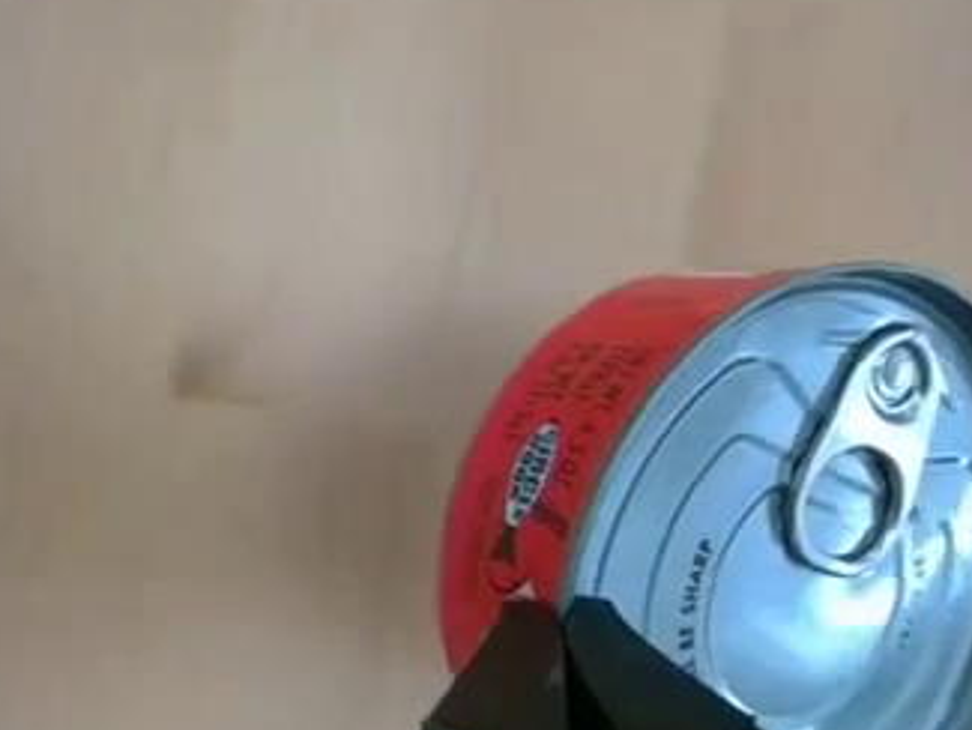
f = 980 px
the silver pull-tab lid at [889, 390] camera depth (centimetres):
12.2
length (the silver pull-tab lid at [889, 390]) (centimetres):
3.1
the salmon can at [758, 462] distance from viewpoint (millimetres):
117
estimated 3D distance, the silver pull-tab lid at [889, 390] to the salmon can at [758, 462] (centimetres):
2.1
